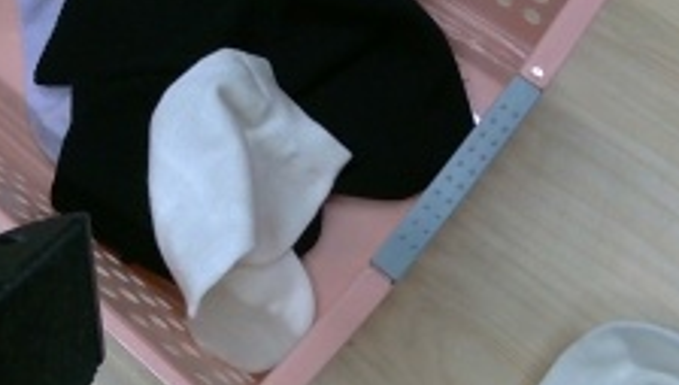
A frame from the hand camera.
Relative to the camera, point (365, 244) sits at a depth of 28.4 cm.
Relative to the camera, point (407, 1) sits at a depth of 28.9 cm.
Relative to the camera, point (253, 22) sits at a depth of 28.9 cm.
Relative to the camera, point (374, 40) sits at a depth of 29.9 cm.
